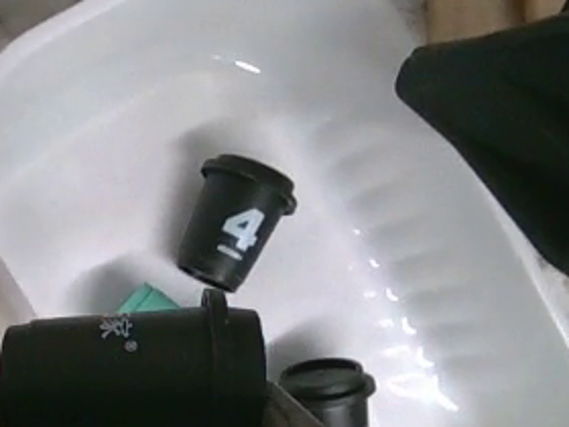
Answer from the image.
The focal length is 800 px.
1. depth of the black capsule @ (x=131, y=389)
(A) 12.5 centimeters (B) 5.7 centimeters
A
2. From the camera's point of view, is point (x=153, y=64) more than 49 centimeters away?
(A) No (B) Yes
A
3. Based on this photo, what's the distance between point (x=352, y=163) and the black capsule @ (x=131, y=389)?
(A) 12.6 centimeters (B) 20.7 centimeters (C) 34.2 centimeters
B
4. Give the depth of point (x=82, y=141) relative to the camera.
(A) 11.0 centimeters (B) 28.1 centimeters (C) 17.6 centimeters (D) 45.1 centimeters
B
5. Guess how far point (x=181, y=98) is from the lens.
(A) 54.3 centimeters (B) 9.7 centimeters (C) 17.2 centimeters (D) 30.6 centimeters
D
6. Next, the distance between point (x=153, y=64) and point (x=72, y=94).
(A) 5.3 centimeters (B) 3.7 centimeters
B
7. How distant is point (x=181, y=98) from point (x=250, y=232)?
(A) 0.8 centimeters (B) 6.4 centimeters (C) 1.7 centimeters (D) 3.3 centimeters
B
